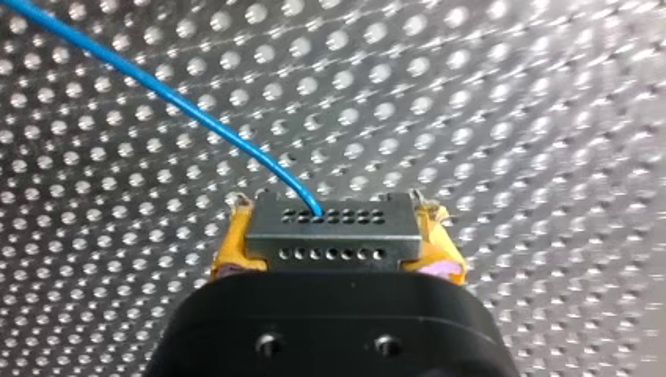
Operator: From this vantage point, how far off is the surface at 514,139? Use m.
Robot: roughly 0.254 m
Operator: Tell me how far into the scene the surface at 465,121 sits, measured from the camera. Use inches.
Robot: roughly 10.0 in
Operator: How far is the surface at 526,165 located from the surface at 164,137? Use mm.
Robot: roughly 211 mm
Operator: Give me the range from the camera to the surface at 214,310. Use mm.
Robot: roughly 78 mm
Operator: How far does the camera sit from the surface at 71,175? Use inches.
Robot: roughly 12.1 in
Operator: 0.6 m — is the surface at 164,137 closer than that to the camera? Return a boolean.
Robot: true
